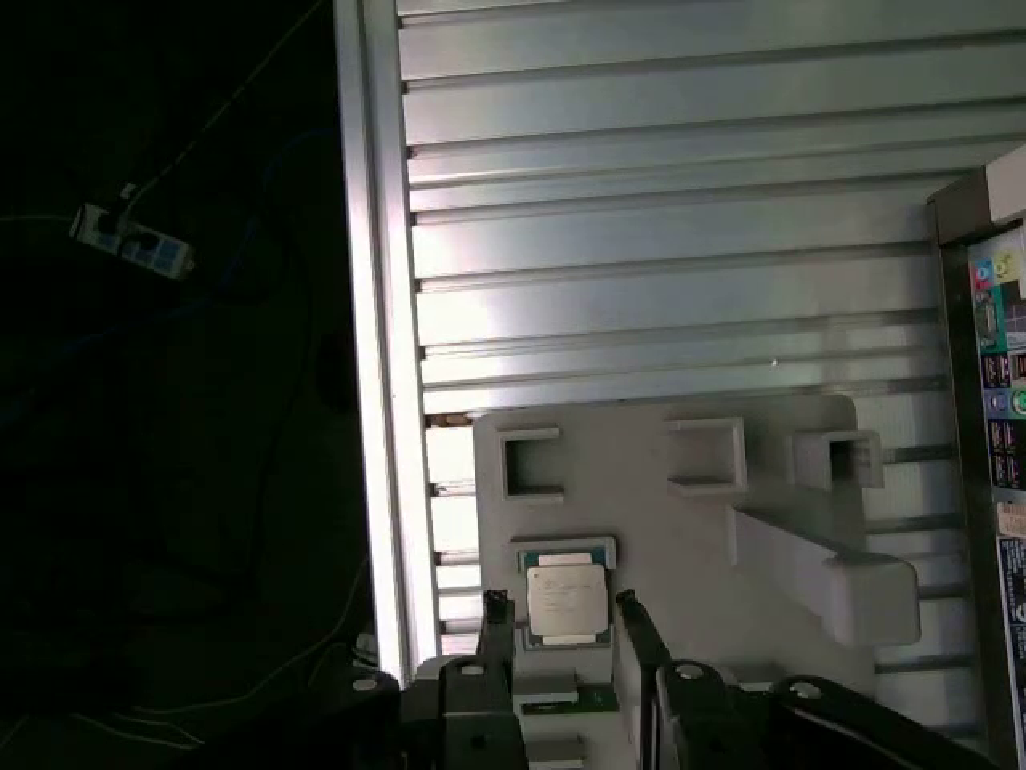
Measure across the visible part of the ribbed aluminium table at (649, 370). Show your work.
True size: about 33.6 cm
Endpoints: (361, 370), (948, 370)
Apparent size = 948 - 361 = 587 px
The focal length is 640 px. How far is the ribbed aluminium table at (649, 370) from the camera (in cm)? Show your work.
Depth = focal length * true size / apparent size = 640 * 33.6 / 587 = 36.6 cm
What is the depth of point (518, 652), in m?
0.353
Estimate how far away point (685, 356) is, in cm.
36.4
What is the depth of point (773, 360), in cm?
36.3
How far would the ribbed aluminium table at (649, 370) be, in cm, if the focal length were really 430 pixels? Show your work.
Depth = focal length * true size / apparent size = 430 * 33.6 / 587 = 24.6 cm
